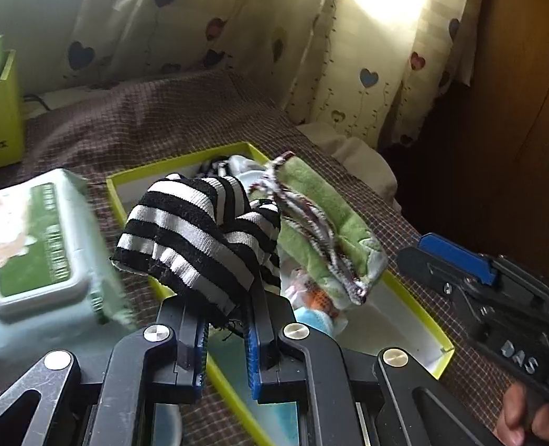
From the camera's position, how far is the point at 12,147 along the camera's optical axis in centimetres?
25.0

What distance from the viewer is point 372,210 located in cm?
35.4

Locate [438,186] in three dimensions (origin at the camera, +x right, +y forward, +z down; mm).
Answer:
(530, 937, -101)

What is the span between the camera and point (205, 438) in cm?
16.5

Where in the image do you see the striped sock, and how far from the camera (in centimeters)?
(197,234), 8.9 centimeters

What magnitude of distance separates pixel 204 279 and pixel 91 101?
35.7cm

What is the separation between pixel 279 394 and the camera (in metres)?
0.07

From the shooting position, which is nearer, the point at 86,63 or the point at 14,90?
the point at 14,90

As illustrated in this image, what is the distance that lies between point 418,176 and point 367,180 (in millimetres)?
451

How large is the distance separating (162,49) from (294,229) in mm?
426

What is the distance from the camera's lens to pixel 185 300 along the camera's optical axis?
0.295 feet

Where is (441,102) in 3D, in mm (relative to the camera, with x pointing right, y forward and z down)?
(518, 830, -340)

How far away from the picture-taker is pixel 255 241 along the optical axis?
104 mm

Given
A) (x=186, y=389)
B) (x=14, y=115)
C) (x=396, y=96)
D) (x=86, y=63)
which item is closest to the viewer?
(x=186, y=389)

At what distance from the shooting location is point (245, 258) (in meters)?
0.10

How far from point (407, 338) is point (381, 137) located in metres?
0.83

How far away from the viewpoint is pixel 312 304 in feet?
0.67

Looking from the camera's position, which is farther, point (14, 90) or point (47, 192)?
point (14, 90)
